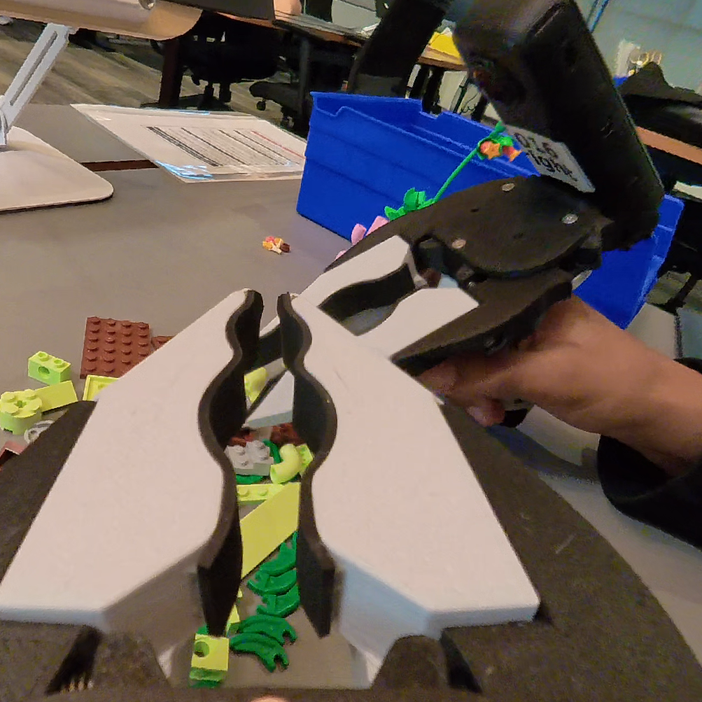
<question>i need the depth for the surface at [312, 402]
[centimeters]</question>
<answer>10.3</answer>
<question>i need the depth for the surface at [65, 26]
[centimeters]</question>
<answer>34.3</answer>
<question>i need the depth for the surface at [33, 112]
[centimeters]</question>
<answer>52.5</answer>
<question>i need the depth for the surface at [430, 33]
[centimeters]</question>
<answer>231.7</answer>
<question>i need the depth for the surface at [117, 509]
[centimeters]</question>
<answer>7.2</answer>
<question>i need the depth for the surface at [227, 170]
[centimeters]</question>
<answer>55.5</answer>
